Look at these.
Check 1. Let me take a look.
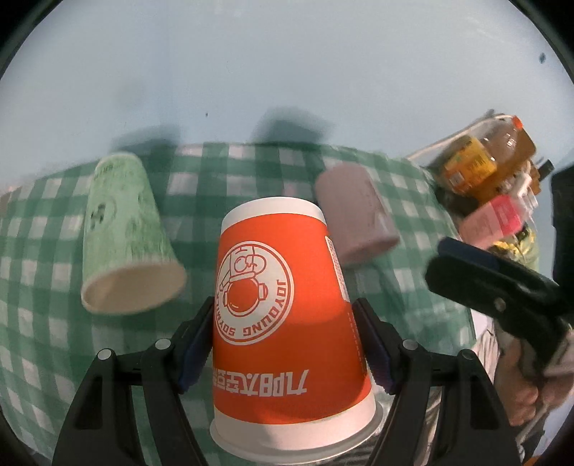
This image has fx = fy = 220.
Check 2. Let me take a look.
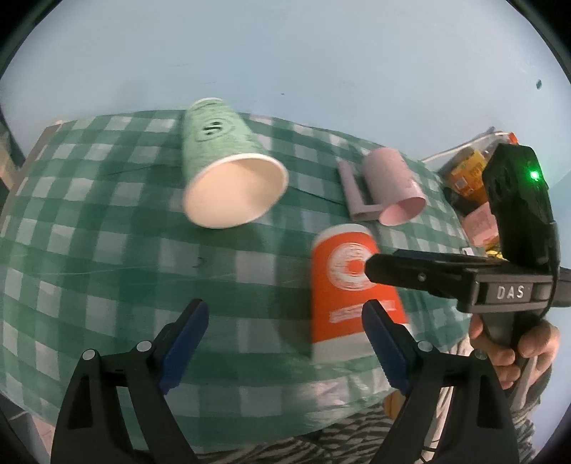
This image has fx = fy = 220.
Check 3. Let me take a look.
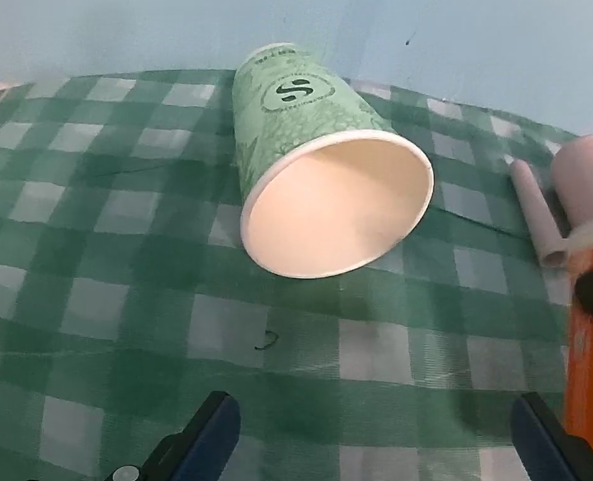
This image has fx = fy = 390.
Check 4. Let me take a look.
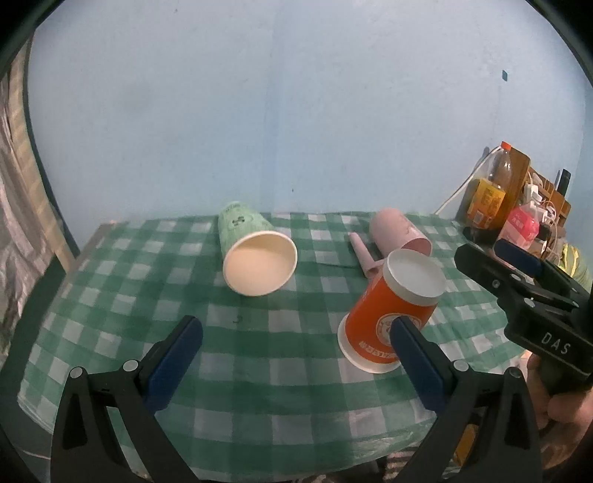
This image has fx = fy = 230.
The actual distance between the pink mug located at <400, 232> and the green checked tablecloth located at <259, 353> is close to 24.4 cm.
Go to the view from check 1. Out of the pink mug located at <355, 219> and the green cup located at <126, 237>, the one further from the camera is the pink mug.
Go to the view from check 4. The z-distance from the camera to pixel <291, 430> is 15.1 cm.
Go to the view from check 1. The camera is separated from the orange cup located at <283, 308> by 8.0 cm.
